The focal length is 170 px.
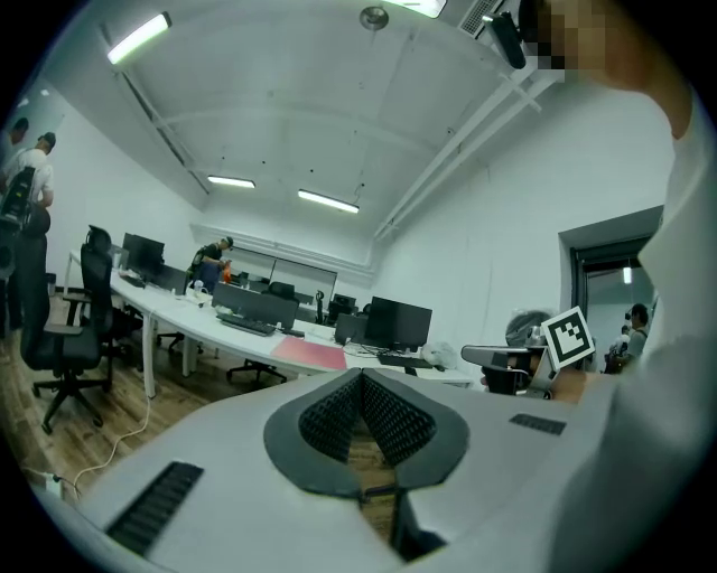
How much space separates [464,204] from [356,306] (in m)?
3.511

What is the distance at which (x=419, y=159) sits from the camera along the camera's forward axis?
2210 millimetres

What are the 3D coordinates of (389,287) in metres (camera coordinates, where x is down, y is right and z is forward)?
(0.019, 0.607, 3.423)

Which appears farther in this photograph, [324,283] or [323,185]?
[324,283]

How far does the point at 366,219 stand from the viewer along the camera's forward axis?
4320 mm

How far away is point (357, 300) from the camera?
459.8cm

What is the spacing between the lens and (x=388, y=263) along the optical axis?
151.74 inches

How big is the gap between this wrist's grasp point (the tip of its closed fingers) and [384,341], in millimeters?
1386

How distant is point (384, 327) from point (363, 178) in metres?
2.878

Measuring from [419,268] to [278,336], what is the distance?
6.752ft

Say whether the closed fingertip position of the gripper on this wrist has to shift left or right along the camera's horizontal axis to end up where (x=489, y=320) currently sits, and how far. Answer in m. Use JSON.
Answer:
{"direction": "right", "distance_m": 1.000}

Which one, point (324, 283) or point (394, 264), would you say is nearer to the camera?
point (394, 264)

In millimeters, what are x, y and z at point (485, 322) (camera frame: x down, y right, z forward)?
(292, 996, 1141)

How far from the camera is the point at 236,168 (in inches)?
115.27

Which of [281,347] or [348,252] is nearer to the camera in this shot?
[281,347]

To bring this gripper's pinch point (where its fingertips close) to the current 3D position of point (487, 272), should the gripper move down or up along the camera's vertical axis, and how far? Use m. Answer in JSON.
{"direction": "up", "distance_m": 0.169}

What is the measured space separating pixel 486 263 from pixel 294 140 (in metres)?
3.335

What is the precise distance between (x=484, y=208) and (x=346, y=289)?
369.2 centimetres

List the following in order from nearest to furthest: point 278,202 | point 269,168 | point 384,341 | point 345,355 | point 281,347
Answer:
point 281,347 < point 345,355 < point 384,341 < point 269,168 < point 278,202

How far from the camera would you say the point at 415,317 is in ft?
4.875

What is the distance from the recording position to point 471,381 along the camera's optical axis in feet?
3.384

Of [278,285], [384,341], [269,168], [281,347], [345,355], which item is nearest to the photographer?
[281,347]

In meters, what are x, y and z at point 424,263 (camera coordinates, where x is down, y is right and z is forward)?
(-0.325, 0.921, 2.319)

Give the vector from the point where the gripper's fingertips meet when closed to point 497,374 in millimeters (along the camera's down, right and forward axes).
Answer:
(87, 211, 95)

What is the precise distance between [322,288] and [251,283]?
6.113ft

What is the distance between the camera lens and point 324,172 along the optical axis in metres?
2.948

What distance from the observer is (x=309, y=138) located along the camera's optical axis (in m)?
2.183
